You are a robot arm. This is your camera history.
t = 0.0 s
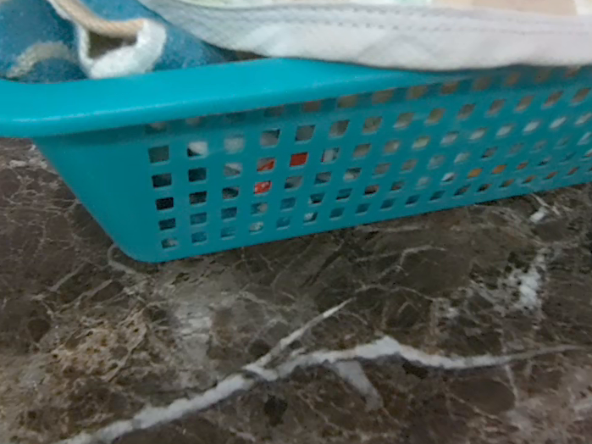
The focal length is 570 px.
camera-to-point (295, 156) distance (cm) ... 17.1
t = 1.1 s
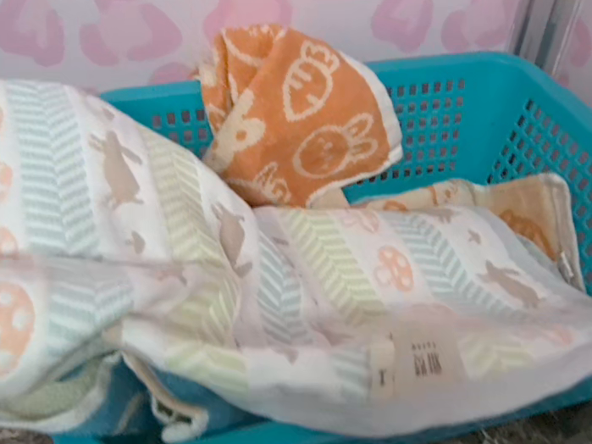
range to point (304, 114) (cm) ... 39.5
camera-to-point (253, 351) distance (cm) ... 22.0
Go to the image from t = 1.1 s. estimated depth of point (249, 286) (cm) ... 30.8
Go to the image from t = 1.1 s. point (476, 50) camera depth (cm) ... 49.6
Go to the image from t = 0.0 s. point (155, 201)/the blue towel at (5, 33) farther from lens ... point (155, 201)
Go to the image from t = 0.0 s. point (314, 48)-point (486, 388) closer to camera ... point (314, 48)
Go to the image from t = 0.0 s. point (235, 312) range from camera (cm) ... 21.5
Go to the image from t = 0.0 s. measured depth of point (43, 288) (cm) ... 21.4
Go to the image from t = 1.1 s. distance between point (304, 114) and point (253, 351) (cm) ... 21.1
